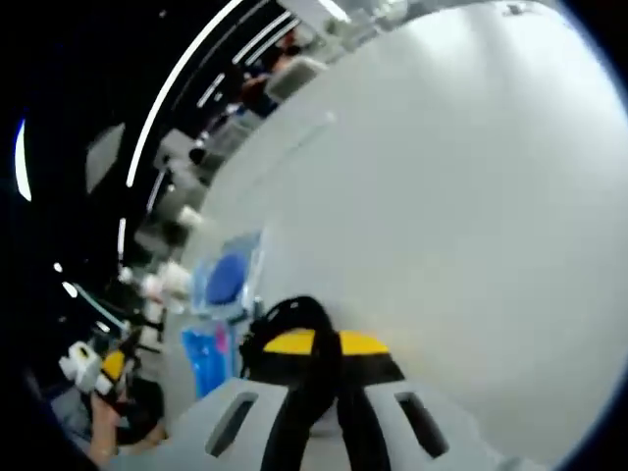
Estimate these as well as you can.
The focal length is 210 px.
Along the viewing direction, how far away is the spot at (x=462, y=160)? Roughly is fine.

12 centimeters

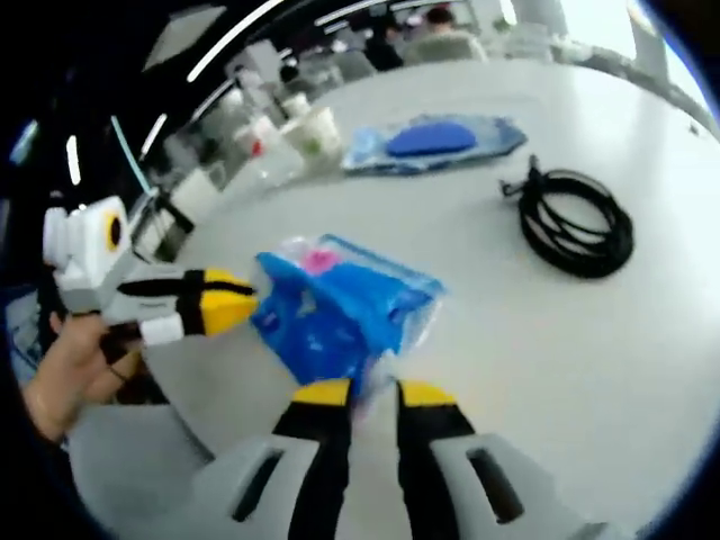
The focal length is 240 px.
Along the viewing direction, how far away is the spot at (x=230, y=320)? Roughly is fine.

15 centimeters

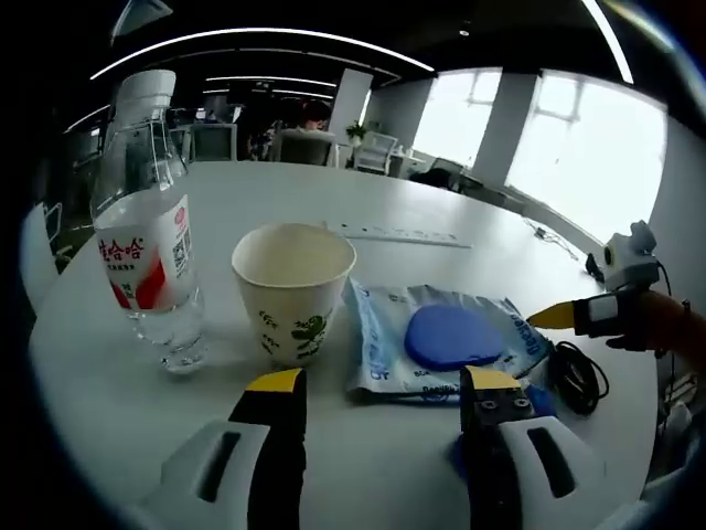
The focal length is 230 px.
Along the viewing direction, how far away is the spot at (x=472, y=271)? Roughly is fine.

35 centimeters

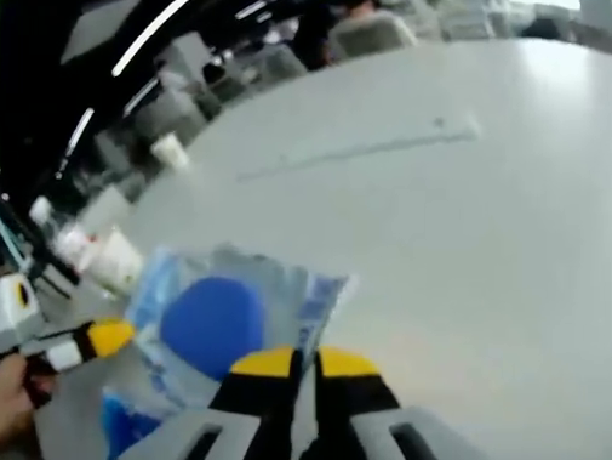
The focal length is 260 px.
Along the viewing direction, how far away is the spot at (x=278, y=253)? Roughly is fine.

21 centimeters

